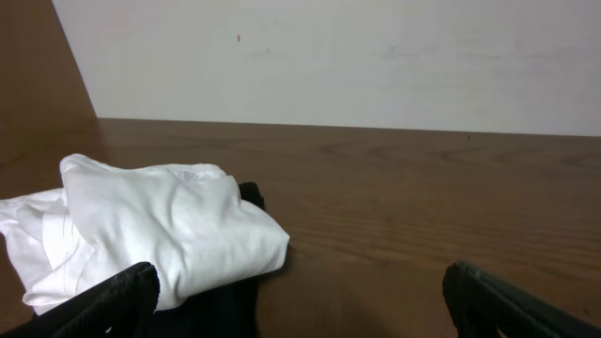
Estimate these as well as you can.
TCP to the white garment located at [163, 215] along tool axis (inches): 5
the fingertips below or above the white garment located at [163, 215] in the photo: below
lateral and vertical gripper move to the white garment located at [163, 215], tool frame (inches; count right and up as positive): -4, -3
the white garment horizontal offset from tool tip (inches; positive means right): -4
